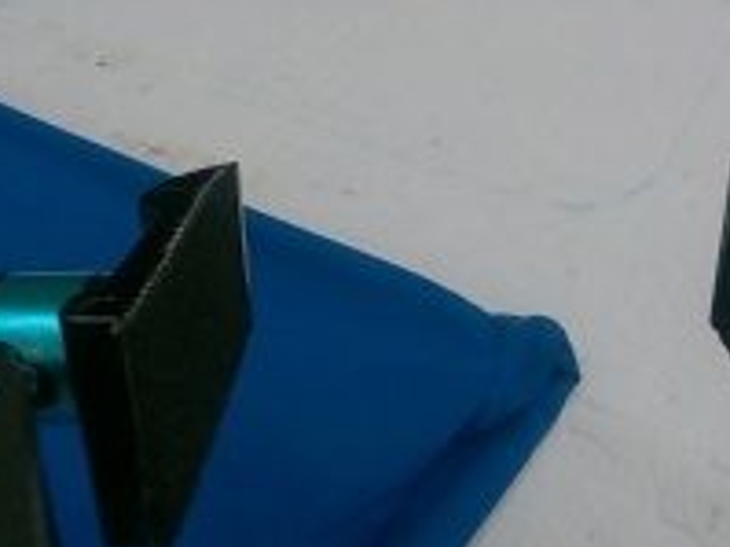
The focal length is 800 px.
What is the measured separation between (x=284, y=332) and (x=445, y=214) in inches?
2.66

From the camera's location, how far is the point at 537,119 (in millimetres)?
287

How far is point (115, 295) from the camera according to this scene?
0.078 metres

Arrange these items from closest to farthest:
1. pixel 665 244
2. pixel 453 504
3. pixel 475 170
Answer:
1. pixel 453 504
2. pixel 665 244
3. pixel 475 170

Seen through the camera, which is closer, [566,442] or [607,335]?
[566,442]

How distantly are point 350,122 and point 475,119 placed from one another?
4.6cm

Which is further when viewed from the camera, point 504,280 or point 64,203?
point 64,203

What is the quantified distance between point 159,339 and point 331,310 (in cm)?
14.7

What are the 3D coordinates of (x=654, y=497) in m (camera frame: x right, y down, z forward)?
(0.067, 0.051, 0.184)

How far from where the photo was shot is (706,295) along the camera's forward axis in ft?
0.731

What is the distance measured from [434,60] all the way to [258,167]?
91mm

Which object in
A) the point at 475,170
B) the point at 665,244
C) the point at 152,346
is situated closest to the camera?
the point at 152,346

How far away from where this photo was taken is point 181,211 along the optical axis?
0.092 m

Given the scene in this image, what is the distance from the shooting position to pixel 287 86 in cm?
31.6

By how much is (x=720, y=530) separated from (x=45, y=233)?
0.214 metres

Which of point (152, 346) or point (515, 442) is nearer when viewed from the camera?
point (152, 346)

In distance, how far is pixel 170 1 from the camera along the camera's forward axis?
1.239 ft

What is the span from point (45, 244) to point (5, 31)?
163mm

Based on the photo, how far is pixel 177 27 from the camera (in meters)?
0.358

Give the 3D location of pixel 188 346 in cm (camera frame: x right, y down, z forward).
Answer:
(-1.9, 0.8, 8.8)

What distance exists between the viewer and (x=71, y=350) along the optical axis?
0.245ft

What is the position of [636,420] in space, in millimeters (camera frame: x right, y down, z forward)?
(68, 36, 198)

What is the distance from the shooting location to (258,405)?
0.684 feet
